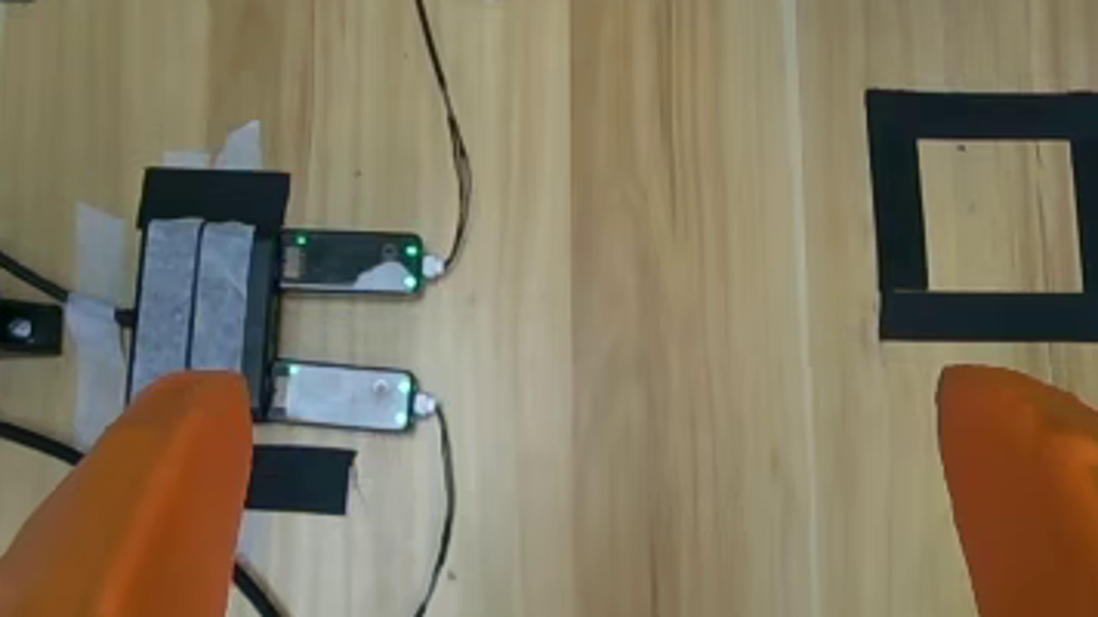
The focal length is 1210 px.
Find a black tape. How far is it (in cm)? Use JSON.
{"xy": [902, 118], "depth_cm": 48.3}
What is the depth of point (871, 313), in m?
0.47
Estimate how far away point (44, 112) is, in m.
0.47
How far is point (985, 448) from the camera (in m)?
0.14
